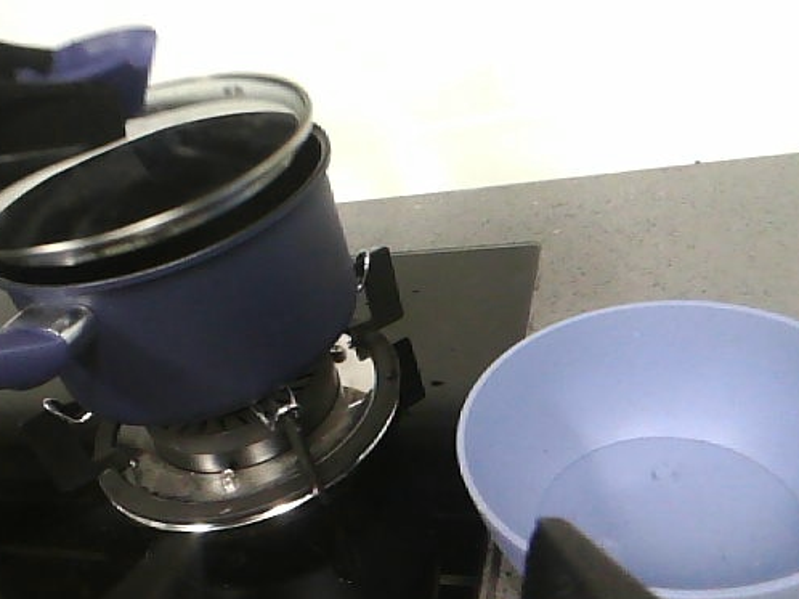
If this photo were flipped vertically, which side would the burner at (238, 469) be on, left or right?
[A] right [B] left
[B] left
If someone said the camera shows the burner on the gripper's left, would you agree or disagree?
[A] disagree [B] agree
[B] agree
